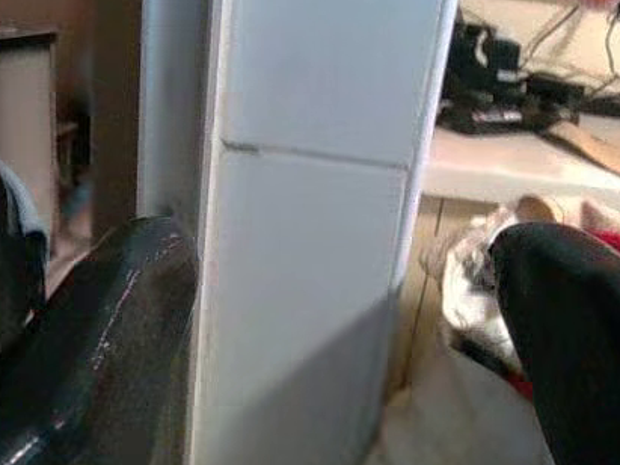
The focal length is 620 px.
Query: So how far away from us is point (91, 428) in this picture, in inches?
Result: Roughly 2.4 in from the viewpoint.
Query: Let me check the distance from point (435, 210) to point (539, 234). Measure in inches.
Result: Somewhere around 24.8 in.
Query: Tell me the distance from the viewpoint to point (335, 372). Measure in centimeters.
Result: Around 50.0 cm.
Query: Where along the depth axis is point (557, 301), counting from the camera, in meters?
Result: Approximately 0.084 m.
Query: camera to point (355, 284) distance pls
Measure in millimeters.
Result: Depth: 468 mm.
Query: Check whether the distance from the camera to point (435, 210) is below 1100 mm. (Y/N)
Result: Y
